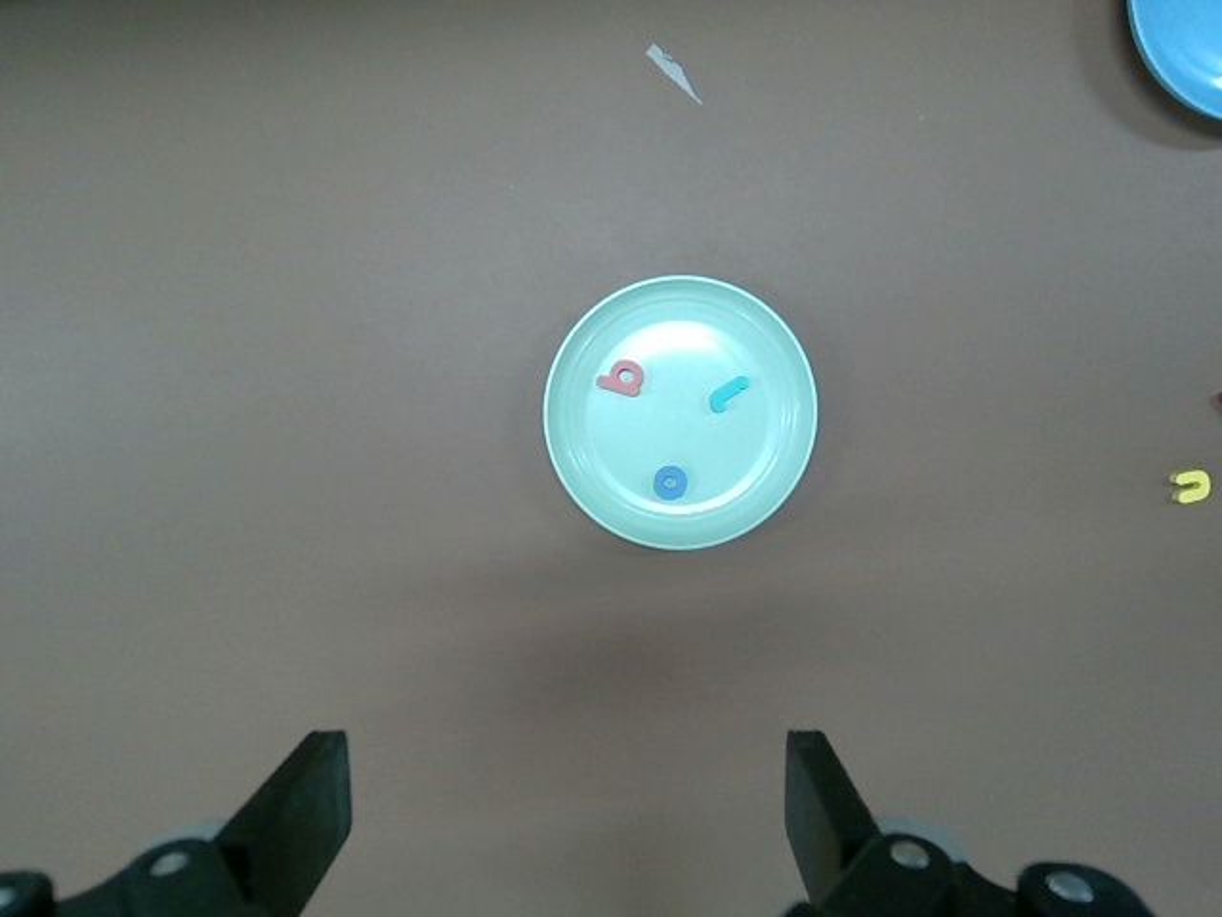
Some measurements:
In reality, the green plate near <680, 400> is 19.6 cm wide.
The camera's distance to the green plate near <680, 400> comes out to 55.4 cm.
